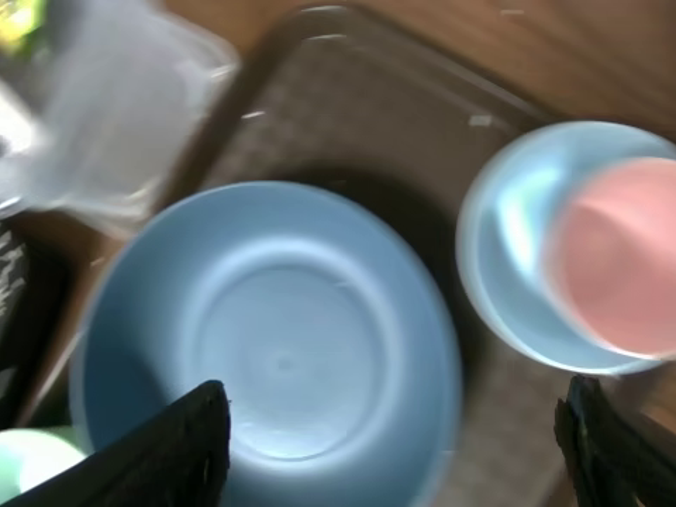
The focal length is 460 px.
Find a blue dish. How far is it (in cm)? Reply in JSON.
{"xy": [271, 296], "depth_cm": 28.3}
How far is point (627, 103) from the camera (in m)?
0.267
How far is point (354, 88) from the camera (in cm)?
28.7
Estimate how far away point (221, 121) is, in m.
0.289
